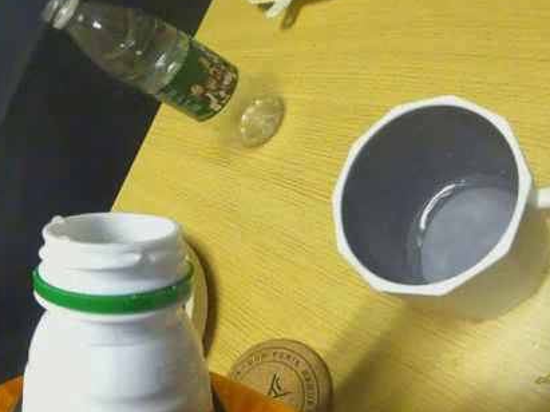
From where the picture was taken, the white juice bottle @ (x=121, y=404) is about 3.4 inches away.
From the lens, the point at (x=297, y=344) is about 10.2 inches away.
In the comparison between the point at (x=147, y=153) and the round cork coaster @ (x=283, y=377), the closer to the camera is the round cork coaster @ (x=283, y=377).
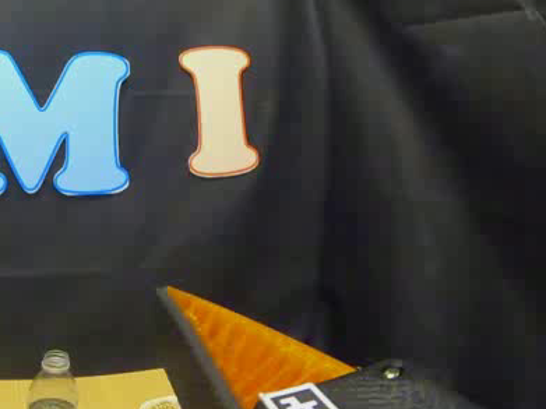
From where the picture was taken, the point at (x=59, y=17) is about 28.0 inches away.
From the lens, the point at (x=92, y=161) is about 30.9 inches away.
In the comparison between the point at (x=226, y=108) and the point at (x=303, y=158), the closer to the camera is the point at (x=226, y=108).
